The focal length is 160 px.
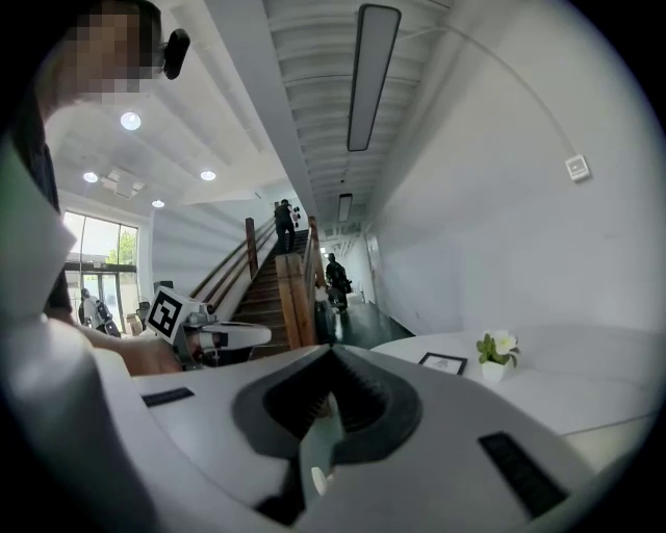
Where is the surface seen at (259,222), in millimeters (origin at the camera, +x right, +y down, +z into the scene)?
(-1999, -1209, 3787)

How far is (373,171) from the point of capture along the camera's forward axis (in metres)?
2.183

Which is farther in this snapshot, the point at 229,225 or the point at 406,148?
the point at 229,225

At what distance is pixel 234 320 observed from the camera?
6.655 ft

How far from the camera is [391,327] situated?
2678 millimetres

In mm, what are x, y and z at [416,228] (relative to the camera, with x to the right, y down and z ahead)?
(904, -444, 1608)

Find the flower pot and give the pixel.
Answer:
[495,352]

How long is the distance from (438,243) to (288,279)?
51.98 inches

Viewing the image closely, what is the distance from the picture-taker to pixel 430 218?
1332mm

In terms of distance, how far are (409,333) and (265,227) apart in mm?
4303

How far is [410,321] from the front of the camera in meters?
2.110

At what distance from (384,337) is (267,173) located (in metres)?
6.245

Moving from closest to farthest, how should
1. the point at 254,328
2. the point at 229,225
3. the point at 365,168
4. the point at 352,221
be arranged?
the point at 254,328 → the point at 365,168 → the point at 229,225 → the point at 352,221

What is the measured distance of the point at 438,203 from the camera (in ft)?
3.810

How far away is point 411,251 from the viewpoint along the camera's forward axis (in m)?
1.837

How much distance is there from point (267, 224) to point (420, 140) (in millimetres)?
4203

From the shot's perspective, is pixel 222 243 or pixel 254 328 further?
pixel 222 243

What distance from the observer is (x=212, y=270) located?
6.281ft
